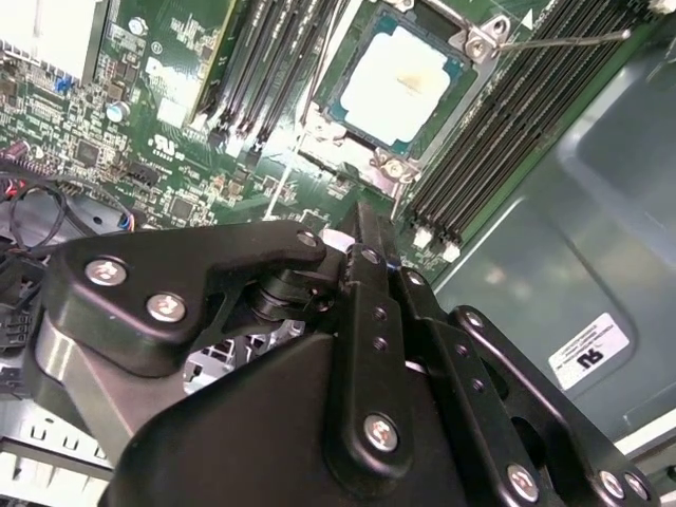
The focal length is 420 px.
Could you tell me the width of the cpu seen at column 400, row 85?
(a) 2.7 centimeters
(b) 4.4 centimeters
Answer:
b
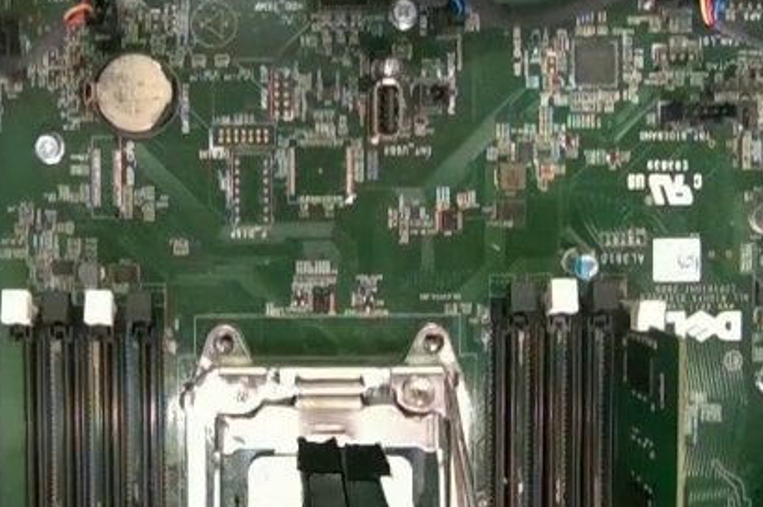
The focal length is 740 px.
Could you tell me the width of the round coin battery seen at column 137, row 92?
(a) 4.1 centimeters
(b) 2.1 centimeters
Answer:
b
